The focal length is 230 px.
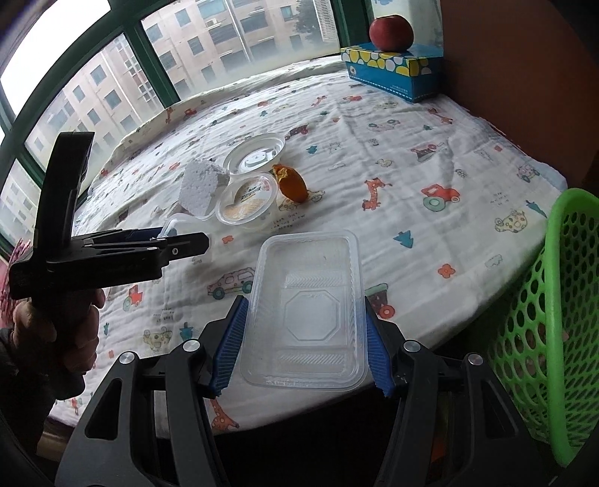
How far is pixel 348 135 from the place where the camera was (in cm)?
29.9

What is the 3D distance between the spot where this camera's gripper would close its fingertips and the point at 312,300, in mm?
12

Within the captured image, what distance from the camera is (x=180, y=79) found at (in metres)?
0.50

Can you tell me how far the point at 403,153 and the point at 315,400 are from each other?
0.894 feet

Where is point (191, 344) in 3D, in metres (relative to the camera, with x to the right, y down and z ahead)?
(-0.042, 0.038, 0.074)

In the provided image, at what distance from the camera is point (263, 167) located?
0.27 metres

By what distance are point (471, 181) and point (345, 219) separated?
152mm

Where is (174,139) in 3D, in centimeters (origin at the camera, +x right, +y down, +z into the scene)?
(-33.7, -27.2, 50.1)

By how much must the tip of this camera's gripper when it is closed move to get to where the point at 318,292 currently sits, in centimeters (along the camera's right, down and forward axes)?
(1.0, -0.5, 1.3)

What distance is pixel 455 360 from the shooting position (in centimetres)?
6.6

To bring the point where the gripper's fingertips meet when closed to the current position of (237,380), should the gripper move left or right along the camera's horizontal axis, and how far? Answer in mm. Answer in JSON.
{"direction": "left", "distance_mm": 50}

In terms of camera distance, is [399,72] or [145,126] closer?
[399,72]

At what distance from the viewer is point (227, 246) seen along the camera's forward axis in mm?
239

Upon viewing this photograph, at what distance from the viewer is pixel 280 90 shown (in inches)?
19.55

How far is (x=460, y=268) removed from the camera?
15.1cm

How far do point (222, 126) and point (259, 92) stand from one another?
182 mm

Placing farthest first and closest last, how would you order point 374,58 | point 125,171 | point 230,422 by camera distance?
1. point 125,171
2. point 374,58
3. point 230,422

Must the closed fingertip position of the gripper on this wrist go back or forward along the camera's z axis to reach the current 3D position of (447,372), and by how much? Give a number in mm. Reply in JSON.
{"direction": "back", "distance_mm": 69}

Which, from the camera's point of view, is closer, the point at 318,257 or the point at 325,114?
the point at 318,257

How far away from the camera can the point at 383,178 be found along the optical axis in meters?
0.23

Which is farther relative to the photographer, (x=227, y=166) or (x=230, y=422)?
(x=227, y=166)

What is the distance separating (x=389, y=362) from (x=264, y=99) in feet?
1.87

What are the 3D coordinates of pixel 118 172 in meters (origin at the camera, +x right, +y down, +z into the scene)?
(-0.574, -0.217, 0.532)

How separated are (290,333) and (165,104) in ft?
2.39

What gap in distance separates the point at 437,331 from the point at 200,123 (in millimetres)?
636

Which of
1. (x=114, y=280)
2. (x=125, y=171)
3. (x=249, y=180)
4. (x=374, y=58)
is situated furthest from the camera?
(x=125, y=171)

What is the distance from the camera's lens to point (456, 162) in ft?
0.72
